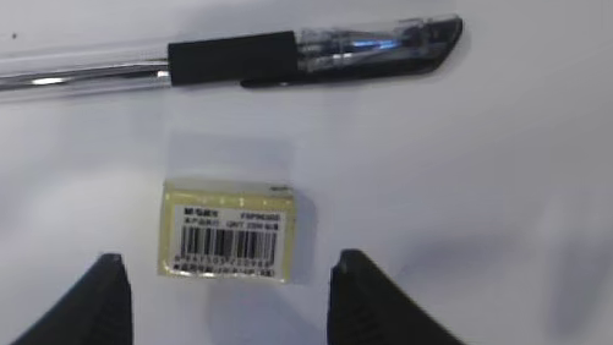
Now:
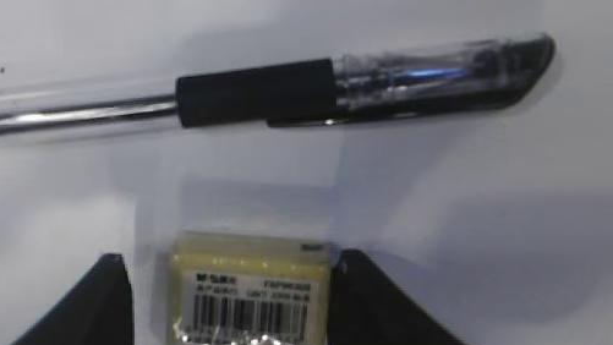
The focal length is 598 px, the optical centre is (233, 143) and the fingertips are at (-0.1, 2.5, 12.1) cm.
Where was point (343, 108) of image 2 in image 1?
[302, 71]
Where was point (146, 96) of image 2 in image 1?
[142, 59]
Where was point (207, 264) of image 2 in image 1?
[193, 201]
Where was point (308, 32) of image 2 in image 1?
[275, 10]
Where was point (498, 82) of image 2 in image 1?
[421, 52]
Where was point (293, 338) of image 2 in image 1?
[264, 262]
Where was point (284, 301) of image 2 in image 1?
[257, 230]
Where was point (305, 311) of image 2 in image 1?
[274, 238]
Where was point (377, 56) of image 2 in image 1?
[329, 30]
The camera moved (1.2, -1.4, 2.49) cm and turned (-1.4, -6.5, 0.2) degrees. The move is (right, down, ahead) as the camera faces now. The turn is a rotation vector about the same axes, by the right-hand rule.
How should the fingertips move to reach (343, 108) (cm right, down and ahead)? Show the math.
Same point in image 1: (302, 71)
Lens distortion: small
Without the rotation = (302, 71) rotated by (1.4, 6.5, -0.2) degrees = (372, 54)
Shift in y = 54 - 108 = -54 px
Pixels from centre = 54 - 143 = -89 px
Depth = (focal length · move down - pixels from centre · move ahead) / shift = (598 · (-1.4) - (-89) · 2.49) / (-54) = (-837.2 - (-221.61)) / (-54) = -615.59 / (-54) = 11.4 cm
Right of the camera = (x - centre x) · depth / focal length = (343 - 233) · 11.4 / 598 = 2.1 cm
Down from the camera = (y - centre y) · depth / focal length = (108 - 143) · 11.4 / 598 = -0.7 cm
From the fingertips = (right, down, depth) - fingertips = (2.1, -0.7, 11.4) - (-0.1, 2.5, 12.1) = (2.2, -3.2, -0.7) cm
Would the fingertips close on that exact spot? no
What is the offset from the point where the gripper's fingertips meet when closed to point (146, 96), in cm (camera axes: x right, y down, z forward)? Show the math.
Same point in image 1: (142, 59)
Lens distortion: small
Without the rotation = (142, 59) rotated by (1.4, 6.5, -0.2) degrees = (210, 45)
Shift in x = 210 - 146 = 64 px
Pixels from centre = 210 - 233 = -23 px
Depth = (focal length · move right - pixels from centre · move ahead) / shift = (598 · 1.2 - (-23) · 2.49) / 64 = (717.6 - (-57.27)) / 64 = 774.87 / 64 = 12.1 cm
Right of the camera = (x - centre x) · depth / focal length = (146 - 233) · 12.1 / 598 = -1.8 cm
Down from the camera = (y - centre y) · depth / focal length = (96 - 143) · 12.1 / 598 = -1.0 cm
From the fingertips = (right, down, depth) - fingertips = (-1.8, -1.0, 12.1) - (-0.1, 2.5, 12.1) = (-1.7, -3.5, 0.0) cm
Would the fingertips close on that exact spot? no
